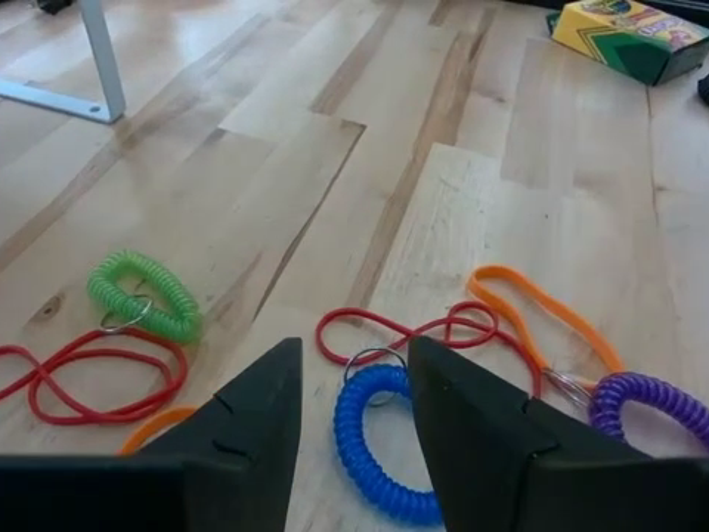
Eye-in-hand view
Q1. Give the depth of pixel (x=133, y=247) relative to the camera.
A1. 0.225 m.

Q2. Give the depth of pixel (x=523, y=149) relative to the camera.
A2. 0.313 m.

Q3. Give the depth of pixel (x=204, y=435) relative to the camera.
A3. 0.061 m.

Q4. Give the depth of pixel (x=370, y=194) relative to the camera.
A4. 0.269 m.

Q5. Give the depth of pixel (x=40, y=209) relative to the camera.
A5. 0.235 m.

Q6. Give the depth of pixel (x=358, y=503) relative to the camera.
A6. 0.160 m.

